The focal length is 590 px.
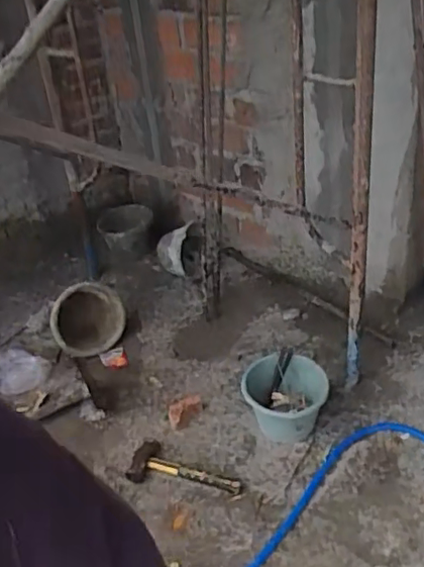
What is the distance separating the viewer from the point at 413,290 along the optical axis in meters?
2.05

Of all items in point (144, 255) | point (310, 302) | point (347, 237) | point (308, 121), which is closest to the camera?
point (347, 237)

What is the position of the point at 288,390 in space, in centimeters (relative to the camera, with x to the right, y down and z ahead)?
(22.1, 30.8, 169.7)

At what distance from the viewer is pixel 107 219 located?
2605 mm

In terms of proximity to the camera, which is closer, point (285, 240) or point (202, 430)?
point (202, 430)

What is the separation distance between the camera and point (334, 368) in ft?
6.35

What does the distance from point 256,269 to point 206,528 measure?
3.822ft

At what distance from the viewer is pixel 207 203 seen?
230.3 centimetres

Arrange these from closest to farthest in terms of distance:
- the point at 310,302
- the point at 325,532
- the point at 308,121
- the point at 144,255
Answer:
the point at 325,532
the point at 308,121
the point at 310,302
the point at 144,255

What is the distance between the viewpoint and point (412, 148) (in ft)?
5.69

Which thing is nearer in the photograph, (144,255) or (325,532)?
(325,532)

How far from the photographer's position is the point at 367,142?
141.4 centimetres

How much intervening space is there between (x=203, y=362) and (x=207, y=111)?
0.93 metres

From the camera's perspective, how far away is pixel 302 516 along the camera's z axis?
1.49m

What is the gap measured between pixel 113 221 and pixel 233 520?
4.860 feet

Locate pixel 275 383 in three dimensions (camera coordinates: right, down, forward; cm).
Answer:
(18.4, 29.0, 171.4)

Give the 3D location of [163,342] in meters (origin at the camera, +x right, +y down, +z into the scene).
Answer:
(-0.178, 0.213, 2.161)

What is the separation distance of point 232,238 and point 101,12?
3.643 ft

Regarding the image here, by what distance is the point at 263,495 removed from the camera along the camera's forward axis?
5.101ft

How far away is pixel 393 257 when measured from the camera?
2018mm

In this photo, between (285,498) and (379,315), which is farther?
(379,315)

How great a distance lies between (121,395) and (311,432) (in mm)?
632

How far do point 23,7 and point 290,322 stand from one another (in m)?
1.53
